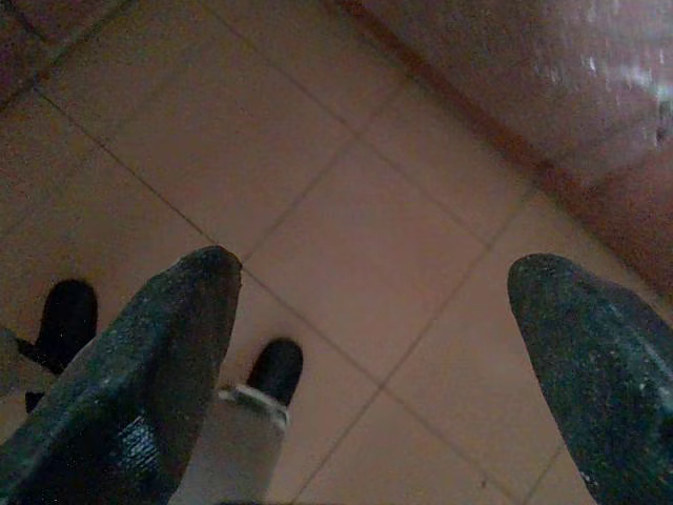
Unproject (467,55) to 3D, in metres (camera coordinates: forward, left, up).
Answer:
(0.537, -0.173, 0.245)

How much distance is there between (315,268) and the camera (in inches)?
26.40

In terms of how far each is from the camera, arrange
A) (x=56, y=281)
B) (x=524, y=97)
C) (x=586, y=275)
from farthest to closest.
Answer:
(x=56, y=281) > (x=524, y=97) > (x=586, y=275)

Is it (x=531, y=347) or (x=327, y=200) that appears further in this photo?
(x=327, y=200)

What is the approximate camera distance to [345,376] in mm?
649

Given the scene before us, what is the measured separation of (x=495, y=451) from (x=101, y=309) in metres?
0.650

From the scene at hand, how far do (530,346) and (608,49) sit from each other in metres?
0.457

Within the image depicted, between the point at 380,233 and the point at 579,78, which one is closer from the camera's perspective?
the point at 579,78

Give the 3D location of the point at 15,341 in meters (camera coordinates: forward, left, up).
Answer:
(0.491, 0.374, -0.113)

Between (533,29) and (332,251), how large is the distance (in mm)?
399

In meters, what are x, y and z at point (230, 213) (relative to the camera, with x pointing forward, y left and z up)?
(0.671, 0.164, 0.052)

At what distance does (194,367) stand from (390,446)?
64.7 cm

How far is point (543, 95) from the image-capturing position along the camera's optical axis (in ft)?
1.679

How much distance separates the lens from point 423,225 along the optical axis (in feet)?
2.310

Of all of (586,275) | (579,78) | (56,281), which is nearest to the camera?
(586,275)

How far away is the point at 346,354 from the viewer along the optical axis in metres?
0.654

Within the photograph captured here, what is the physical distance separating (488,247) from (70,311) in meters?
0.668

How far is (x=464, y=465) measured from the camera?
651 millimetres

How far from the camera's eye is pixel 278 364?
2.086 ft

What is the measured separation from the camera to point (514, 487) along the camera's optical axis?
2.153 ft

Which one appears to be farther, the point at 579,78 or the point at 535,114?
the point at 535,114

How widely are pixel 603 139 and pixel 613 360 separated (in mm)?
548

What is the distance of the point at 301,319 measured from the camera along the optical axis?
654 millimetres
